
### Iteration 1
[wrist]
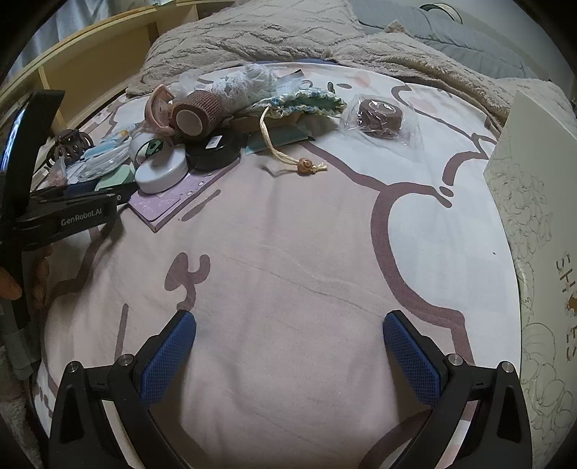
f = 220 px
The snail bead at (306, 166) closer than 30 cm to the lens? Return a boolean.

True


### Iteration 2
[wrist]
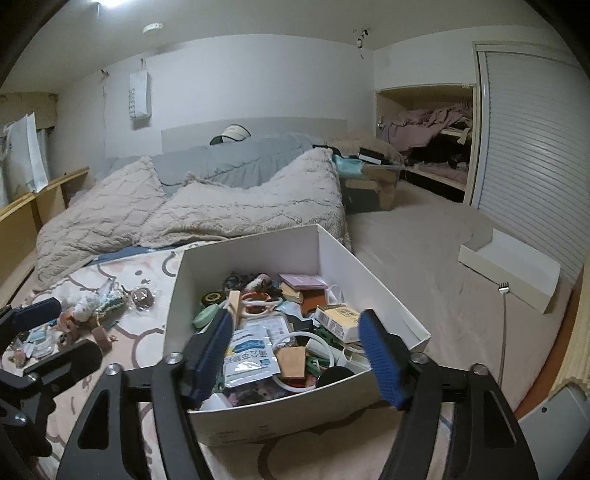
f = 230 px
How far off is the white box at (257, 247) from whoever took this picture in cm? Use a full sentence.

Seen from the camera, the white box at (257, 247) lies at a depth of 41.7 cm.

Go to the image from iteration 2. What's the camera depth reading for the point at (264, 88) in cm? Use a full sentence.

The estimated depth of the point at (264, 88) from the camera is 104.9 cm.

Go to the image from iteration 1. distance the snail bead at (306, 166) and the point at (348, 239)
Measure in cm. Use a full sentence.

Going straight from the snail bead at (306, 166) to the point at (348, 239) covers 6.5 cm.

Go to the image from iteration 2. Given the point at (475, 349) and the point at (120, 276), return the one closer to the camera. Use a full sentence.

Looking at the point at (475, 349) and the point at (120, 276), the camera sits closer to the point at (475, 349).

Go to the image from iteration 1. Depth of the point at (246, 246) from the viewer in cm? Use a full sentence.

The point at (246, 246) appears at a camera distance of 12.7 cm.

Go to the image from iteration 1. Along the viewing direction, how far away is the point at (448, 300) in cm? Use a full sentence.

The camera sees the point at (448, 300) at a depth of 10.2 cm.

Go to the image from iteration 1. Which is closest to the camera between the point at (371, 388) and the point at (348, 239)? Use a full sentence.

In the depth comparison of the point at (371, 388) and the point at (348, 239), the closer one is the point at (371, 388).

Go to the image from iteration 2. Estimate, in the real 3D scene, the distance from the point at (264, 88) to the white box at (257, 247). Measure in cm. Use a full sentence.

The vector from the point at (264, 88) to the white box at (257, 247) has a length of 113.9 cm.

